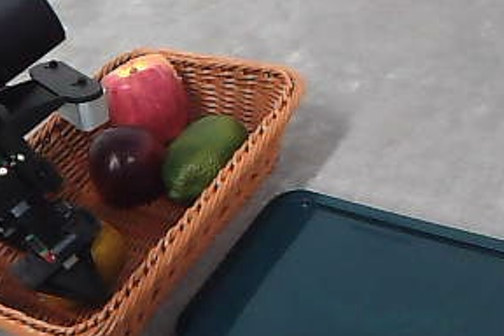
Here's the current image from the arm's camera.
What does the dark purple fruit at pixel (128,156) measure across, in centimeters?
5 centimeters
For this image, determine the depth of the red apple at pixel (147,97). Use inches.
25 inches
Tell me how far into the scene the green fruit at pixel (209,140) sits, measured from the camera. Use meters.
0.59 meters
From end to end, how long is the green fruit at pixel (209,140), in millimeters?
74 millimeters
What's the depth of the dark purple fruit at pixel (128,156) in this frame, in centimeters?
59 centimeters
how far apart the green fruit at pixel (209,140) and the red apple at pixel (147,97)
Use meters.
0.07 meters
